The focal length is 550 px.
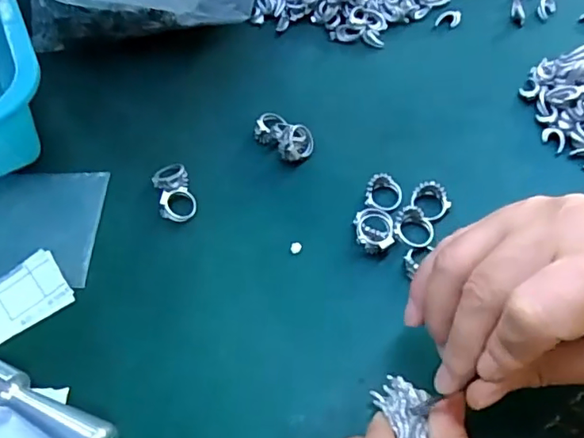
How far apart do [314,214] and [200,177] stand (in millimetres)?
77

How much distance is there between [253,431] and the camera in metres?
0.269

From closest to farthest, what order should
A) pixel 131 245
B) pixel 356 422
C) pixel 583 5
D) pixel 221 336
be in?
pixel 356 422, pixel 221 336, pixel 131 245, pixel 583 5

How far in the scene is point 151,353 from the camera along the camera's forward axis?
0.290 metres

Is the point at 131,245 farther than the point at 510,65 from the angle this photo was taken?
No

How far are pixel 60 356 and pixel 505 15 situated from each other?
37.4 centimetres

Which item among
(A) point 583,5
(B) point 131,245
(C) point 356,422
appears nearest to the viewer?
(C) point 356,422

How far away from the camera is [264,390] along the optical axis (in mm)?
277

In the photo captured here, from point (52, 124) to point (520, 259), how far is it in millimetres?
313

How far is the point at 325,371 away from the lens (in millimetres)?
279

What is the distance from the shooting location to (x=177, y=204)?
333mm

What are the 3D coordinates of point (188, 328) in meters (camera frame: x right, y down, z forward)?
(-0.056, 0.059, 0.296)

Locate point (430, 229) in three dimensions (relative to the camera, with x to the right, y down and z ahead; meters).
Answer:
(0.079, 0.006, 0.313)

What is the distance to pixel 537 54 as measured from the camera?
379 millimetres

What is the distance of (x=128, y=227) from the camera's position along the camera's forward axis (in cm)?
32.9

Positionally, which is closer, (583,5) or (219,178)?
(219,178)

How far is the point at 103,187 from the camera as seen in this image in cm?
34.5

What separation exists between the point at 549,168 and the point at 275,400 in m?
0.215

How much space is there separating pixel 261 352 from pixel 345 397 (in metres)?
0.049

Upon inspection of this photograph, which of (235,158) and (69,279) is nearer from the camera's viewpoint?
(69,279)

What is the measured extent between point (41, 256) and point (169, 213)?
0.254 feet

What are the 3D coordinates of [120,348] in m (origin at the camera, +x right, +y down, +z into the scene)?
(-0.092, 0.070, 0.293)

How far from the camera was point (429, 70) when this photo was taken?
38.2 centimetres
